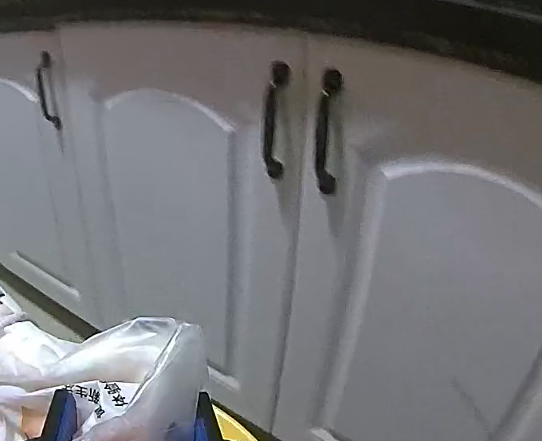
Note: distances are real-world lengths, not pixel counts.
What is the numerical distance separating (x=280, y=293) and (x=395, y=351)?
0.531 ft

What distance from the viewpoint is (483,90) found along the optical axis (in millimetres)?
378

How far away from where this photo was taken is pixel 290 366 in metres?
0.645

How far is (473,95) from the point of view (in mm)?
386

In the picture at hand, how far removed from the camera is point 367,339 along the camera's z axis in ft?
1.814

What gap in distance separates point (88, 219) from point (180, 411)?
2.406ft

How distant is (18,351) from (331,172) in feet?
1.322

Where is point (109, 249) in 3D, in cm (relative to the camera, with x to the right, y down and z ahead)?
(-26.7, 4.6, 78.1)

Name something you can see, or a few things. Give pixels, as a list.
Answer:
- tied clear plastic bag (7,321)

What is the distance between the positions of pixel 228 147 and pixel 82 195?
1.087ft

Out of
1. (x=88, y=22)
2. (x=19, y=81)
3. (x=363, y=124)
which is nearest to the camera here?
(x=363, y=124)

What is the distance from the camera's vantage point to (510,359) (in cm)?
45.0

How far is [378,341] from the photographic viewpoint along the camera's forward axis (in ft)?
1.783

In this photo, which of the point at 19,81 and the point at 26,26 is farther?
the point at 19,81

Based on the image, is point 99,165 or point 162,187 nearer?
point 162,187

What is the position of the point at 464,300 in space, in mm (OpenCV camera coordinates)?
(198, 71, 462)

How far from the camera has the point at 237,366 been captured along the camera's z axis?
71.3 cm

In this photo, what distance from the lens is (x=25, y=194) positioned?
87.2cm
